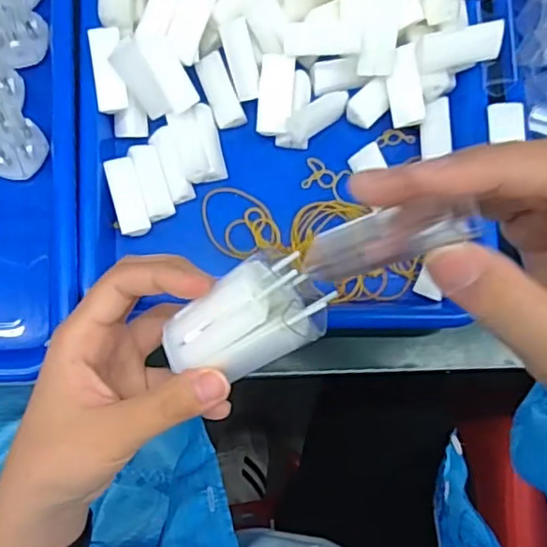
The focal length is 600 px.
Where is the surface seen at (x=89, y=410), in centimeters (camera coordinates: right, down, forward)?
(-8.2, 6.1, 24.7)

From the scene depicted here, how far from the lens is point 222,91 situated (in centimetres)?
39.5

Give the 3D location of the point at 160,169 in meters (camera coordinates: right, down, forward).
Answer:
(-0.074, -0.063, 0.375)

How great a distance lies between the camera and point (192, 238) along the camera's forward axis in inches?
15.02

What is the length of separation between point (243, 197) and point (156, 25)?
0.375ft

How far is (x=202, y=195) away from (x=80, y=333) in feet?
0.52

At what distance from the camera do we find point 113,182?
1.190 ft

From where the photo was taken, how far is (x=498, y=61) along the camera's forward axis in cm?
40.5

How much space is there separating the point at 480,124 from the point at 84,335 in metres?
0.28

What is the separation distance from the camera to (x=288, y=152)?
400mm

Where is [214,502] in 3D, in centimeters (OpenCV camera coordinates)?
(-3.9, 14.6, 36.1)

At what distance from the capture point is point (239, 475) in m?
0.78

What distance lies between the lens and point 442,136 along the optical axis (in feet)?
1.33

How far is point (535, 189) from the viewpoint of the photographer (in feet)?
0.59

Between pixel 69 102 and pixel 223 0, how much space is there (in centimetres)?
11.1

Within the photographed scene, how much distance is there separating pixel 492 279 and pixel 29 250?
27.7cm

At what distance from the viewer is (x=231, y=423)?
0.93 metres
